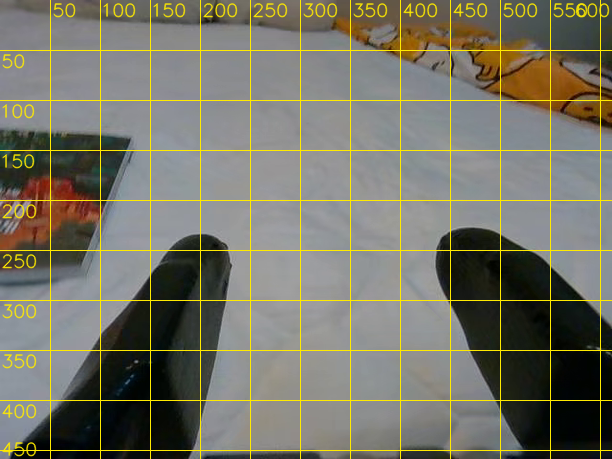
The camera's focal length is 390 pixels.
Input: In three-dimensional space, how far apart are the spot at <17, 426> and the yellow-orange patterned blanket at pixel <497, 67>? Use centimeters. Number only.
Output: 92.2
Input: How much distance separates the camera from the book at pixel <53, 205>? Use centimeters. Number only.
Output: 31.6
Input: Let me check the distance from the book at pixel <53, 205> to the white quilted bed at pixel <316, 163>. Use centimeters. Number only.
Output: 26.4
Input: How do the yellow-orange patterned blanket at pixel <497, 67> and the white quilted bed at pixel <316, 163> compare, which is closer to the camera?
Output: white quilted bed
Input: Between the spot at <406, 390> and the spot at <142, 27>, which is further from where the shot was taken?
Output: spot at <142, 27>
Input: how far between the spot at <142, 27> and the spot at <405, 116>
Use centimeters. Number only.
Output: 69.1
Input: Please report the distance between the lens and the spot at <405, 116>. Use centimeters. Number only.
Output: 62.2
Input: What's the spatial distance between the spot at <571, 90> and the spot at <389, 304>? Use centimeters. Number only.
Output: 67.6
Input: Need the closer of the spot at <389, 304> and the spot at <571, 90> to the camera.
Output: spot at <389, 304>
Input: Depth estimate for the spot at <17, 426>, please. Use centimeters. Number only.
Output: 20.0
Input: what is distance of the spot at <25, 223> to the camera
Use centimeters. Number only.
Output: 29.5
